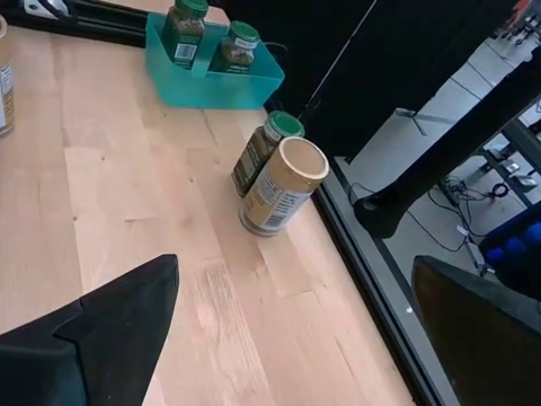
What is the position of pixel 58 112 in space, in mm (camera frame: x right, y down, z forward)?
(-245, -104, 411)

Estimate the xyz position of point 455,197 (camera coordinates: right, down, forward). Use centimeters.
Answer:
(126.2, -3.4, 251.7)

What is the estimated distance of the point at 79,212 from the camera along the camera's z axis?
0.351m

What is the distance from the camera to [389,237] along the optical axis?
1.918 meters

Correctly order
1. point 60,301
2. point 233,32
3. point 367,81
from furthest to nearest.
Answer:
point 367,81 → point 233,32 → point 60,301

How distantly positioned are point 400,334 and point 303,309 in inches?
4.70

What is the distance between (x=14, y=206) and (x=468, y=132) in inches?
62.96

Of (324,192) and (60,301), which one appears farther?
(324,192)

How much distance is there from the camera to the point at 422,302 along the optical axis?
0.101m

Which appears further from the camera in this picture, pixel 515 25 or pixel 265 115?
pixel 515 25

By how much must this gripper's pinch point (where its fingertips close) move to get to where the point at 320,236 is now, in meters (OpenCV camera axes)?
(0.058, 0.024, 0.370)

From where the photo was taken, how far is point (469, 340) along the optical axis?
82mm

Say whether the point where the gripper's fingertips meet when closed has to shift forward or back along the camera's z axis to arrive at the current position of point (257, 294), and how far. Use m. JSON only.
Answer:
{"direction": "forward", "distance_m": 0.274}

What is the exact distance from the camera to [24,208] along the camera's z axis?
32.9 cm

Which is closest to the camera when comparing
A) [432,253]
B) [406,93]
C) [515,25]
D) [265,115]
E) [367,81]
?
[265,115]

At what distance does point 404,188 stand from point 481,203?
122.2 centimetres

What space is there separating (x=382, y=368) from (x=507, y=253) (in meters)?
2.124

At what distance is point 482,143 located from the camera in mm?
1520

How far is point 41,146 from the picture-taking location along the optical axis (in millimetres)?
375

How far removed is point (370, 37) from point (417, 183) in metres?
0.675

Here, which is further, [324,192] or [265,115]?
[265,115]

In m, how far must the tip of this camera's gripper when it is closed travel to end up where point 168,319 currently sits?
0.039

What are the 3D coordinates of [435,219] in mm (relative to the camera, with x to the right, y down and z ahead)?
(1004, 100, 2246)

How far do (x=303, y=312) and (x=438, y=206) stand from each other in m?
2.215

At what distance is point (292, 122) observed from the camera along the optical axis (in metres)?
0.412

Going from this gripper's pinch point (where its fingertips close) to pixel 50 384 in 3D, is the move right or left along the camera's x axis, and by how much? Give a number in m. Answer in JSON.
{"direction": "left", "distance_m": 0.039}

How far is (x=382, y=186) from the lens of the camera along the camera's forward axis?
217.2 centimetres
